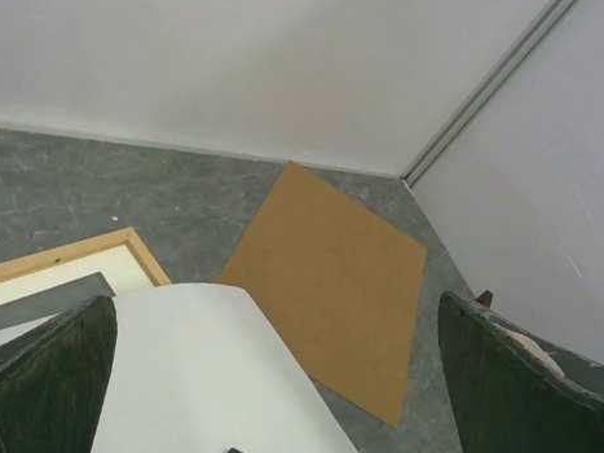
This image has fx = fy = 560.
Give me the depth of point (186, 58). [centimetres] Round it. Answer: 80
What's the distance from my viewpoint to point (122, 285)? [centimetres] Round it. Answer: 66
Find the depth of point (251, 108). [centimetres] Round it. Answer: 91
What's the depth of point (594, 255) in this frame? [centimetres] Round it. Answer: 90
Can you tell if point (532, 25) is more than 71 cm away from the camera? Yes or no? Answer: yes
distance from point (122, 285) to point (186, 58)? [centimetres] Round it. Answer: 34
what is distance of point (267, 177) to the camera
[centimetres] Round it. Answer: 95
